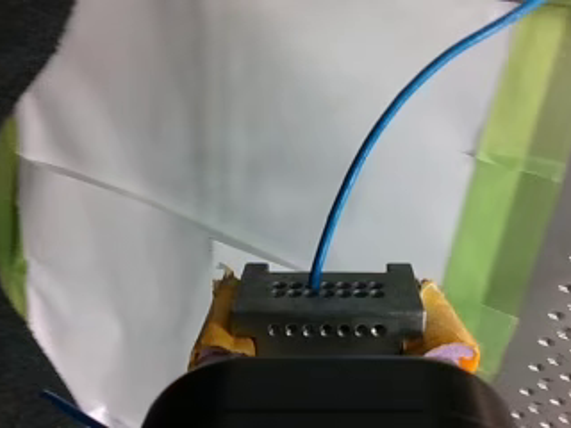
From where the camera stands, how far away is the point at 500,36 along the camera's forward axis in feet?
0.99

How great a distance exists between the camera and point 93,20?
418 mm

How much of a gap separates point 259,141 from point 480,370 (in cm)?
22.2

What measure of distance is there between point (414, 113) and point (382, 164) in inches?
1.54

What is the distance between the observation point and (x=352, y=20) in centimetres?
33.4

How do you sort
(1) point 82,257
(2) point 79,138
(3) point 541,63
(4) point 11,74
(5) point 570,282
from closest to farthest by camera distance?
(3) point 541,63 → (5) point 570,282 → (4) point 11,74 → (2) point 79,138 → (1) point 82,257

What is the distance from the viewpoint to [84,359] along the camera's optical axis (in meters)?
0.55

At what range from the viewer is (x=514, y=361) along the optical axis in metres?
0.35

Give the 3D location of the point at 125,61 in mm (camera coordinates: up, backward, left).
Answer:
(115, -419, 120)

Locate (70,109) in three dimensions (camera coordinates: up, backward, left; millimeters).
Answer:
(85, -456, 175)

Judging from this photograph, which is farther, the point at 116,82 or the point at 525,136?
the point at 116,82

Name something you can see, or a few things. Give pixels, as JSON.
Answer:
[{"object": "black connector", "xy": [327, 296]}, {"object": "blue cable", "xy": [377, 132]}]

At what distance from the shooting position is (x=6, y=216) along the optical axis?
0.51 m

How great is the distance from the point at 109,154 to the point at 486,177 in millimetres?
299

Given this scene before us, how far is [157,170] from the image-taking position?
441 millimetres

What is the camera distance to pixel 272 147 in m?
0.39

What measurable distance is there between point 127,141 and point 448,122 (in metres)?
0.26

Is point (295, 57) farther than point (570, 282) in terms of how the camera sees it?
Yes
